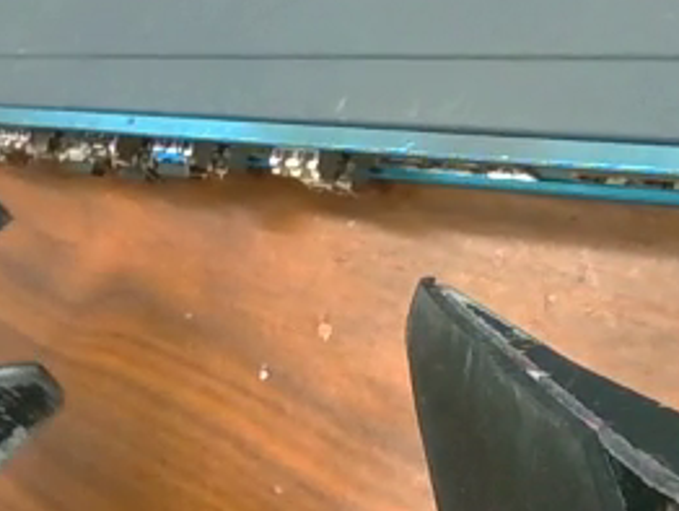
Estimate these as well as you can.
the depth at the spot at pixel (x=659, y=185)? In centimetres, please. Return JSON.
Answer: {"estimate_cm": 22.5}
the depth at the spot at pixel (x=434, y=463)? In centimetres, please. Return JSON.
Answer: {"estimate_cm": 14.1}
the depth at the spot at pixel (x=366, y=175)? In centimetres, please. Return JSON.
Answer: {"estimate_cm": 26.1}
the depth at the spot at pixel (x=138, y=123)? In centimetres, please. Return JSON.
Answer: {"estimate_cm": 26.2}
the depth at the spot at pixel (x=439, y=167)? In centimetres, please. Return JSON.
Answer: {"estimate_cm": 24.3}
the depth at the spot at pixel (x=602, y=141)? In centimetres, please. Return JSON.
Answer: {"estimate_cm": 19.5}
